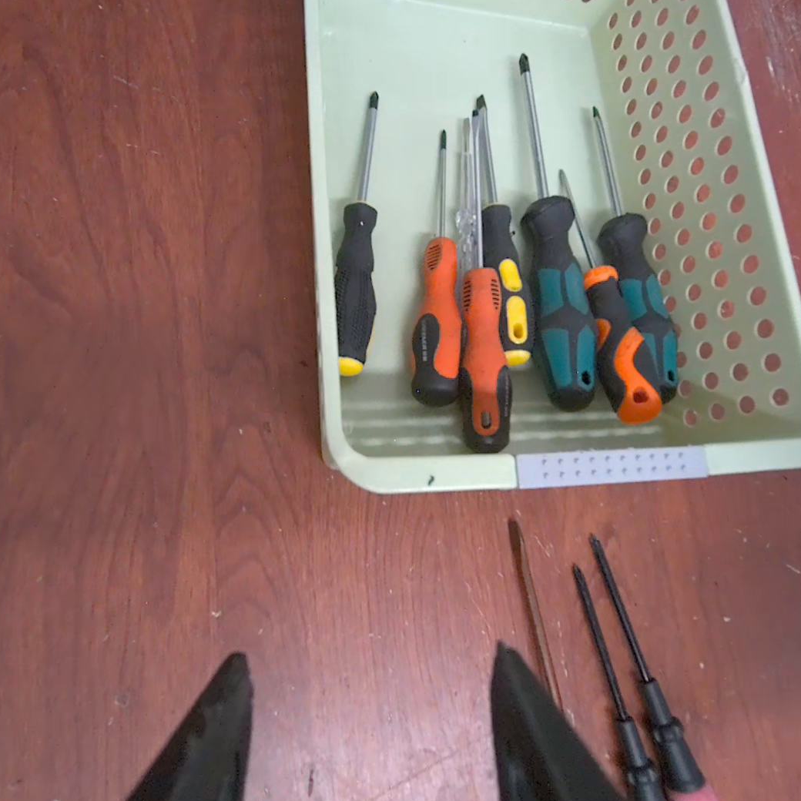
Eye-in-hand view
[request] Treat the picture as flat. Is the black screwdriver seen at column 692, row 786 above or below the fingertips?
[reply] below
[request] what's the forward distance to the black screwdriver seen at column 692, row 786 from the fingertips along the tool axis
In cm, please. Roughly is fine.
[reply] 7 centimeters
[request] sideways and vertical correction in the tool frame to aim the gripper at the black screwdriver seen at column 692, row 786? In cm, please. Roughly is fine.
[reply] 14 centimeters to the right / 17 centimeters down
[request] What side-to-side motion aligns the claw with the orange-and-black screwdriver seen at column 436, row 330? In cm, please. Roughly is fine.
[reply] 3 centimeters to the right
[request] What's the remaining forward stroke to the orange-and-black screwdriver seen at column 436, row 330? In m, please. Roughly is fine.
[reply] 0.17 meters
